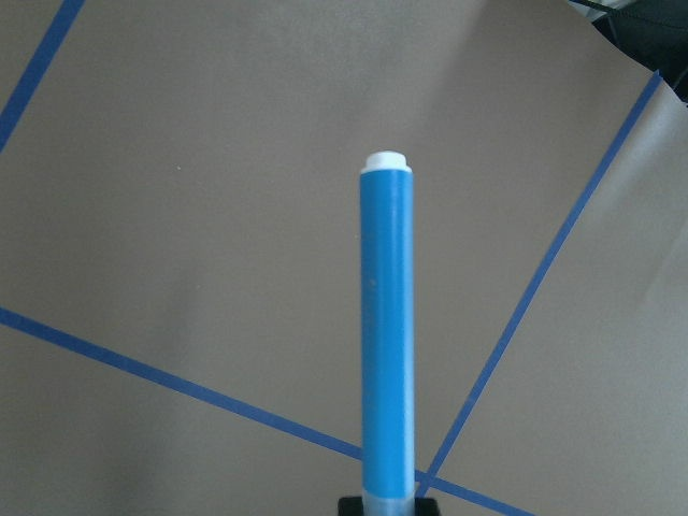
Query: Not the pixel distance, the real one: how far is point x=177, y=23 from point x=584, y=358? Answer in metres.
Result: approx. 0.434 m
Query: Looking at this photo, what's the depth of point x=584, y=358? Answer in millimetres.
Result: approx. 458 mm
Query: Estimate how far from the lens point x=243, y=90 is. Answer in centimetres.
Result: approx. 34.0 cm
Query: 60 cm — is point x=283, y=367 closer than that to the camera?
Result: yes
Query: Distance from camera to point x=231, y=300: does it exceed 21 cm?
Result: yes
